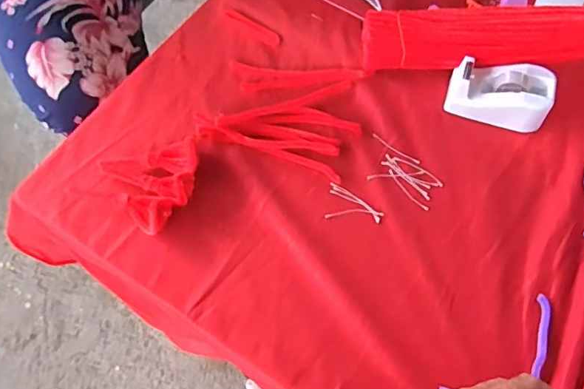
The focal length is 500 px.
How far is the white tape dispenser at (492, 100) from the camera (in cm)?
50.9
